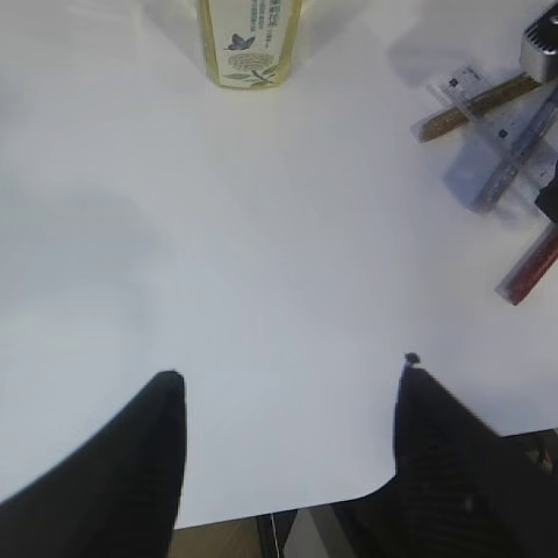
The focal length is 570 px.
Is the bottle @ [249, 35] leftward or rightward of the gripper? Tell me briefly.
My answer: left.
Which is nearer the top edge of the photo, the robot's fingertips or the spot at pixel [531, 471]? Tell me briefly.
The robot's fingertips are nearer the top of the photo than the spot at pixel [531, 471].
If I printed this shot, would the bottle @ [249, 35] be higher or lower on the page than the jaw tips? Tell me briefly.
In the shot, the bottle @ [249, 35] appears higher than the jaw tips.
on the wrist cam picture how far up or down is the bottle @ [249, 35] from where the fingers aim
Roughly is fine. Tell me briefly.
Looks like 7 cm up.
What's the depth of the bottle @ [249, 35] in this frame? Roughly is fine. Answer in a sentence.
It's 33 cm away.
